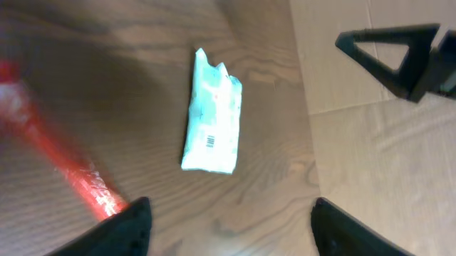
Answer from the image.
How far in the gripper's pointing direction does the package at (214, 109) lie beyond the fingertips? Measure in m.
0.175 m.
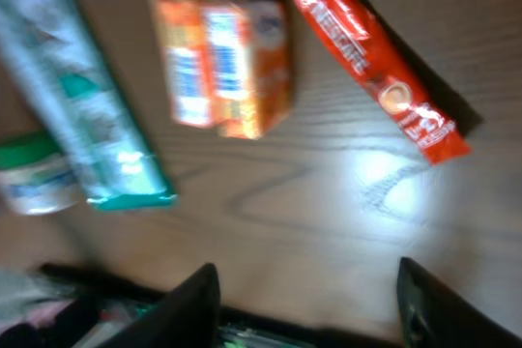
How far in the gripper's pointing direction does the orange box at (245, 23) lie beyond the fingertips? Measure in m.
0.110 m.
